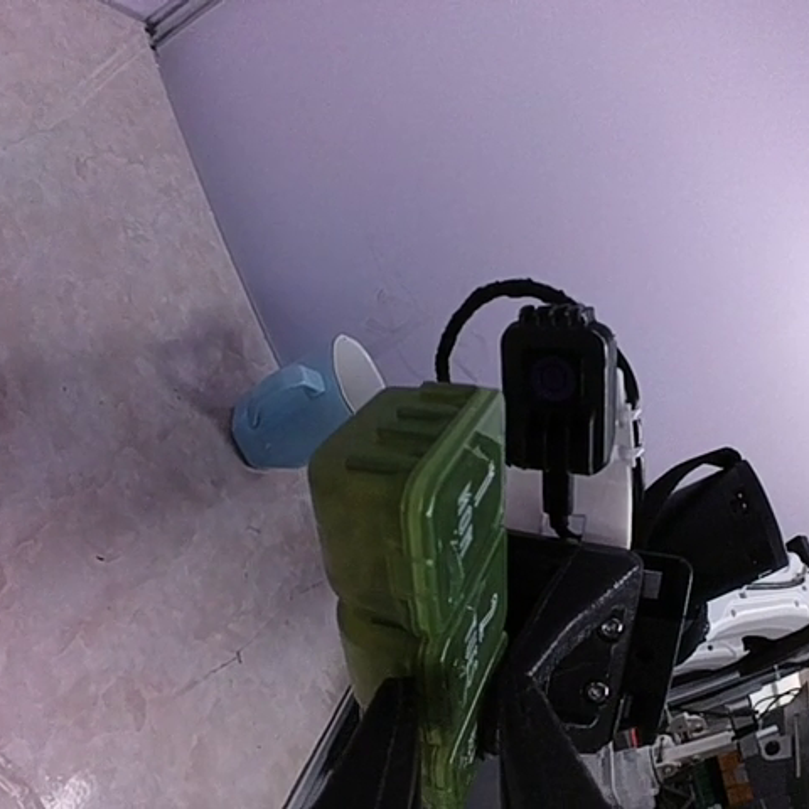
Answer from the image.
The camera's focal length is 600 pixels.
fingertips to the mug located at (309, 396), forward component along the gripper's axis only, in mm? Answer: 306
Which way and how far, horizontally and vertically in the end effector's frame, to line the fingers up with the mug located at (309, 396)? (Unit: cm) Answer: left 10 and down 9
